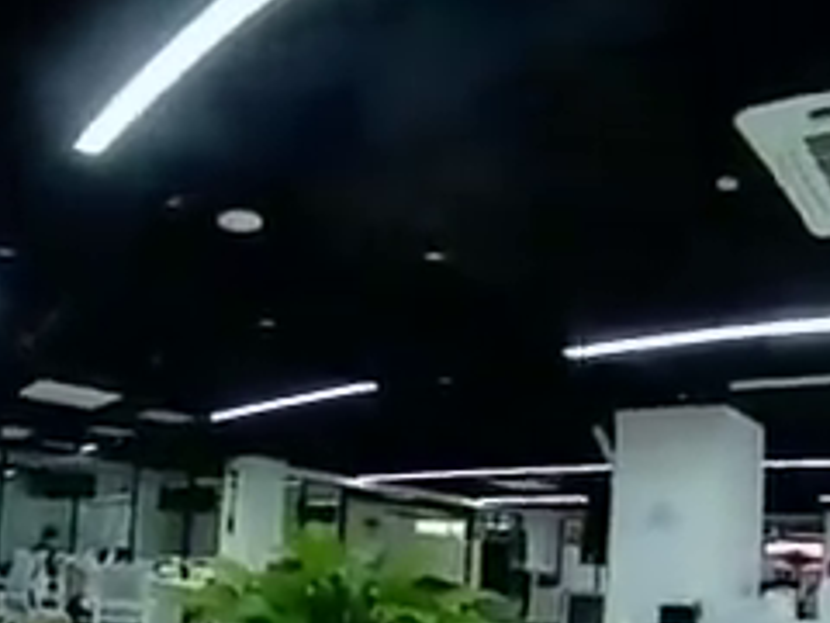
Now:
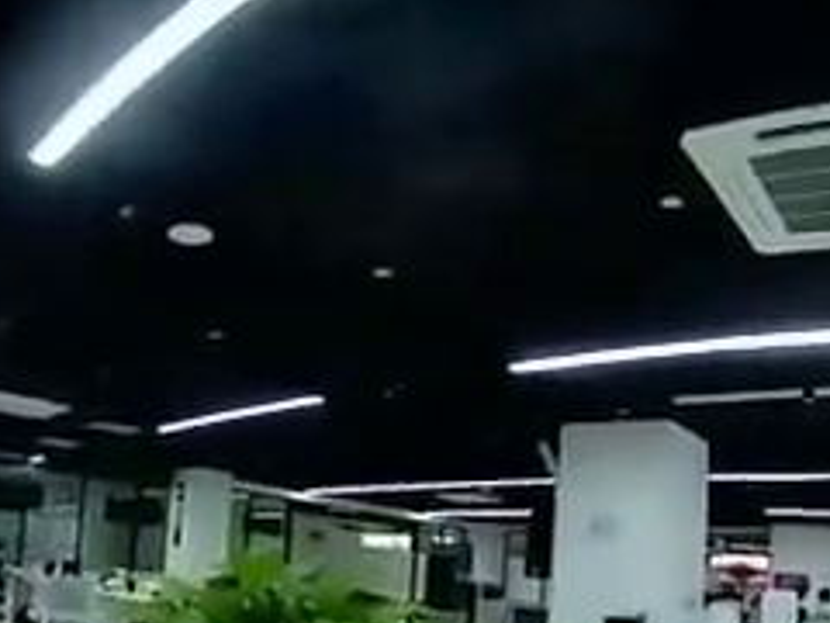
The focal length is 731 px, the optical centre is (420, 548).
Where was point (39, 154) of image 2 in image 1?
[84, 144]
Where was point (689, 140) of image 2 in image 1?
[745, 119]
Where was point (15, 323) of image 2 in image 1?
[65, 314]
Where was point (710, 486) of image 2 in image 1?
[766, 472]
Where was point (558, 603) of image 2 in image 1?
[614, 591]
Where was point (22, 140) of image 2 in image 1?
[66, 130]
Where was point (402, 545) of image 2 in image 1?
[456, 531]
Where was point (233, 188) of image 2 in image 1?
[281, 175]
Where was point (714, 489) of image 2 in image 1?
[770, 476]
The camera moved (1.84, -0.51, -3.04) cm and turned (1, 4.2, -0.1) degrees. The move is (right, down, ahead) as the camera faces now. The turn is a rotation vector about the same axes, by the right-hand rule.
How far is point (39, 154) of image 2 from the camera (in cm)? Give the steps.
Match in image 1: (84, 144)
Lens distortion: too large to triangulate
Depth by eye: about 229.3 cm
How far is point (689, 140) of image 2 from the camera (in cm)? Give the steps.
Match in image 1: (745, 119)
Lens distortion: too large to triangulate
Depth by eye: about 198.1 cm
